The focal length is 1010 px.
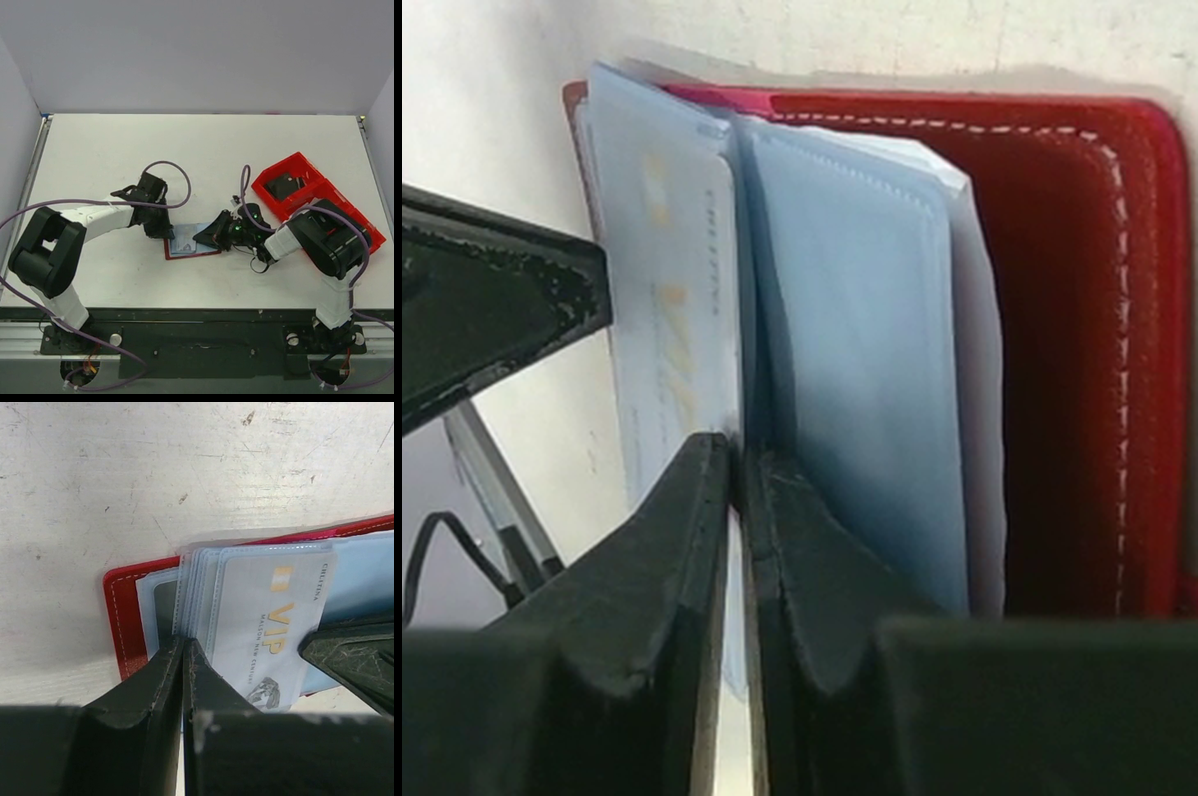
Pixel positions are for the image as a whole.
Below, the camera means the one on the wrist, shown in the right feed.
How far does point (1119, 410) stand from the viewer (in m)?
0.088

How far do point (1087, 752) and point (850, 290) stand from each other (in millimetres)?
80

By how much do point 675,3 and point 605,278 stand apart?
5.8 cm

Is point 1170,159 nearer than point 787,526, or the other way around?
point 1170,159

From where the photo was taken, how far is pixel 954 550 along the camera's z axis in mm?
102

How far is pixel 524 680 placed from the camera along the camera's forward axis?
39mm

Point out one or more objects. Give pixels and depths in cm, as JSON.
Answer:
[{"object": "blue sleeve", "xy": [859, 359], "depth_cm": 11.2}, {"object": "red cover", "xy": [1079, 359], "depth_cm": 9.0}]

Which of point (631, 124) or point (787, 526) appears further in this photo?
point (631, 124)

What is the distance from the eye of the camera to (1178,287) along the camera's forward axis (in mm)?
80

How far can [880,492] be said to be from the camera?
4.54 inches

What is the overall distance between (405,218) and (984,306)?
0.414 feet

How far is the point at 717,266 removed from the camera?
13.6 centimetres

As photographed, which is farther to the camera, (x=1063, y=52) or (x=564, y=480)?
(x=564, y=480)

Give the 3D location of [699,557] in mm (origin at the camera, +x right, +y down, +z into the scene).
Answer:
(-10, 16, 101)

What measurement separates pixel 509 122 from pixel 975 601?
0.731ft

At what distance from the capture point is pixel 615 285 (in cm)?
18.4

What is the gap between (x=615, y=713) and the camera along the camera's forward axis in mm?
51

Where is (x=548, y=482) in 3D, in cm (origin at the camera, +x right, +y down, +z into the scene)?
(-10.5, 3.5, 41.7)
